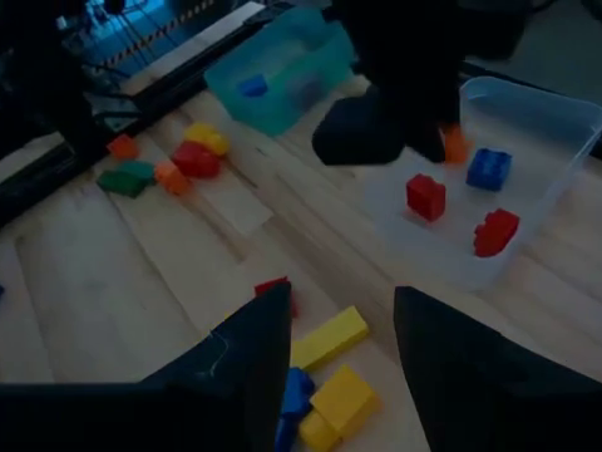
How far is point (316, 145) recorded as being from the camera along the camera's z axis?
0.865ft

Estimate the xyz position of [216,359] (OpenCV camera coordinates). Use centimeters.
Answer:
(-1.3, 2.1, 6.5)

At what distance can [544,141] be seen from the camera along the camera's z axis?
1.287 feet

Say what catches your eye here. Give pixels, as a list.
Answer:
- clear bin (537, 138)

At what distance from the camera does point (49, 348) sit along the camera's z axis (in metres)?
0.425

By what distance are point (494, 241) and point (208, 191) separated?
326 mm

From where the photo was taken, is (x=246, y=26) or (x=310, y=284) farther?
(x=246, y=26)

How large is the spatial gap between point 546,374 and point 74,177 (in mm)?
664

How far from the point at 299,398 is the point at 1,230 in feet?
1.700

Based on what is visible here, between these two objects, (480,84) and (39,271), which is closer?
(480,84)

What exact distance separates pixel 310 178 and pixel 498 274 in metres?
0.223

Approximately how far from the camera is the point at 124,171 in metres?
0.548

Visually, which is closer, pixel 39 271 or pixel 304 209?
pixel 304 209

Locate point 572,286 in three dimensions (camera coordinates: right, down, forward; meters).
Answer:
(0.214, 0.048, 0.315)

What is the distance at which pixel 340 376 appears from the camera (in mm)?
295

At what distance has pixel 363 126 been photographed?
0.244 m

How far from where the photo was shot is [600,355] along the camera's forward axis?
0.925 feet

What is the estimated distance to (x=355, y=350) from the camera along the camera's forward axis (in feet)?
1.096
